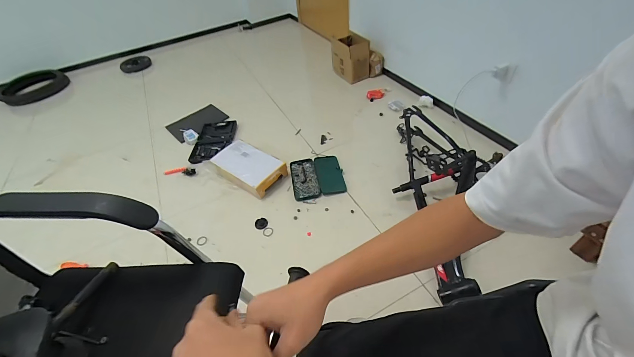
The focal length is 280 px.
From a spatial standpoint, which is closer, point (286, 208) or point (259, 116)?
point (286, 208)

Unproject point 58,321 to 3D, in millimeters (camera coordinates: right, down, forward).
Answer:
(-443, 245, 480)

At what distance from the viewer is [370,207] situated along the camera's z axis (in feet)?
3.975

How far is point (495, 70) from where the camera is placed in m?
1.205

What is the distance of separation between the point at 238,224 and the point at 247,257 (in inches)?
7.08

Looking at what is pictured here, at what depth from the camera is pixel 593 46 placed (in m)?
1.166

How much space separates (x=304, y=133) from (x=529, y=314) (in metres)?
1.304

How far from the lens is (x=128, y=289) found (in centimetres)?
55.3

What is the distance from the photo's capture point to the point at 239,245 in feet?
3.676

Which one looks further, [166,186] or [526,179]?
[166,186]

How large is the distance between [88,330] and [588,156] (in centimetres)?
75.6

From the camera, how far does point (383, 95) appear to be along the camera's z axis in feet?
5.814

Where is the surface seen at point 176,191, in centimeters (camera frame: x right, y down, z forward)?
(-71.0, 6.5, 140.9)

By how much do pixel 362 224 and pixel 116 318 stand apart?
0.837 metres

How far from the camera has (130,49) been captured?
2.225 meters

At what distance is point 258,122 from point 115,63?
1487 millimetres

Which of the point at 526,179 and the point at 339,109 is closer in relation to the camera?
the point at 526,179

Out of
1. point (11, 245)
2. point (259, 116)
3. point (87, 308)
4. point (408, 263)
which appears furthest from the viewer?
point (259, 116)

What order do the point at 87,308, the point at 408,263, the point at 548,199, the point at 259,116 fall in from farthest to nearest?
the point at 259,116
the point at 87,308
the point at 408,263
the point at 548,199

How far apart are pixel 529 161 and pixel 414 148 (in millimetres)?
1191

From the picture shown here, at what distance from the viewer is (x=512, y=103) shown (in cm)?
130.9

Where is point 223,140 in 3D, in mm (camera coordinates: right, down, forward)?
(-532, -218, 1586)

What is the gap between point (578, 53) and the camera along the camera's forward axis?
117.1 cm
